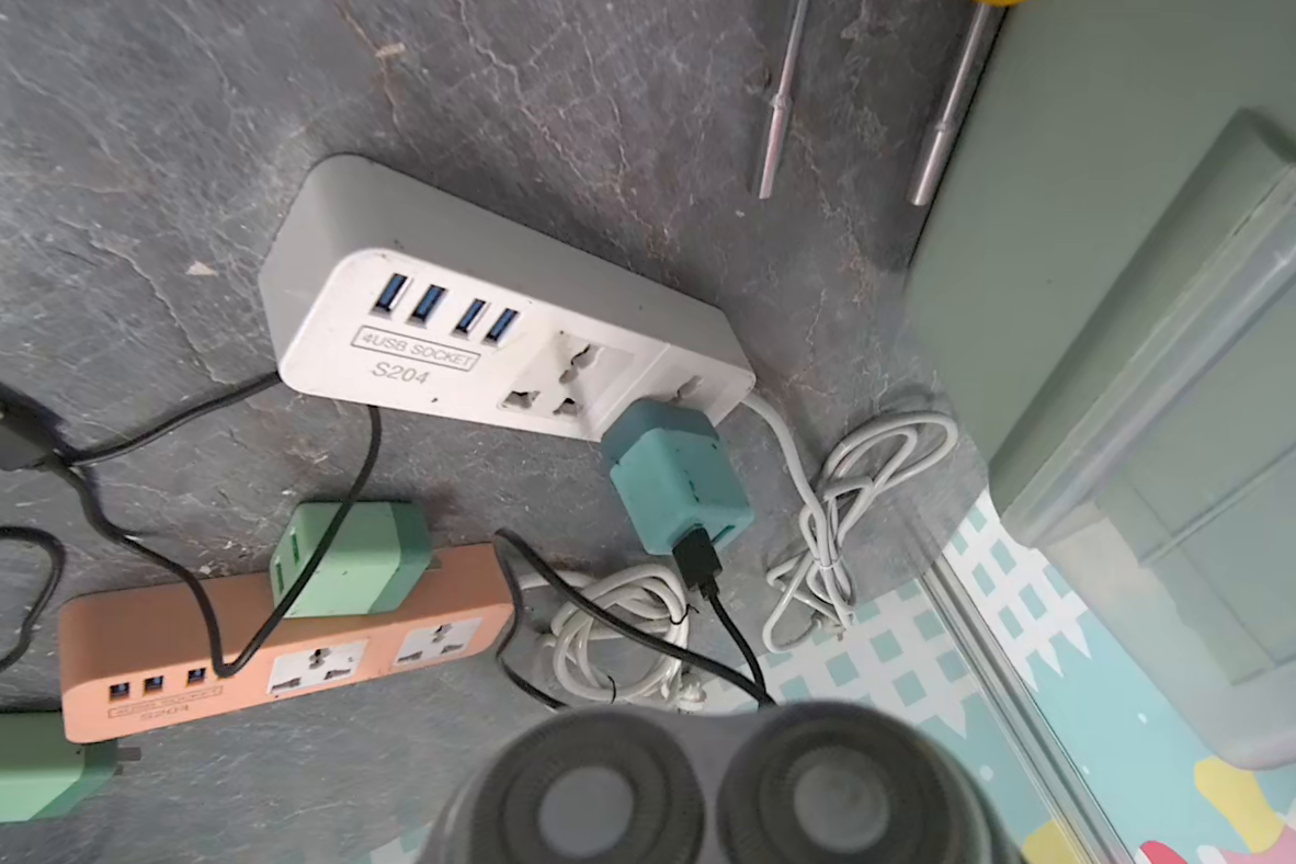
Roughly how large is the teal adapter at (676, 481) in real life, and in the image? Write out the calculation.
True size ≈ 4.7 cm
Opposite edges: (639, 402), (698, 529)
Size in pixels = √((698 − 639)² + (529 − 402)²) = 140 px
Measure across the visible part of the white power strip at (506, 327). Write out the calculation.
True size ≈ 5.6 cm
Opposite edges: (467, 420), (545, 237)
Size in pixels = √((545 − 467)² + (420 − 237)²) = 199 px
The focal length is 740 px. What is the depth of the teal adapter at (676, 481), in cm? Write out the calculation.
Depth = focal length × true size ÷ size in pixels = 740 × 4.7 ÷ 140 = 24.8 cm
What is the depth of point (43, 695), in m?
0.284
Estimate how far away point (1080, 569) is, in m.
0.270
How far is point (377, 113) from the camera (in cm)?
17.3
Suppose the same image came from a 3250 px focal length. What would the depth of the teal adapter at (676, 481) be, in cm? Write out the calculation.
Depth = focal length × true size ÷ size in pixels = 3250 × 4.7 ÷ 140 = 109.1 cm
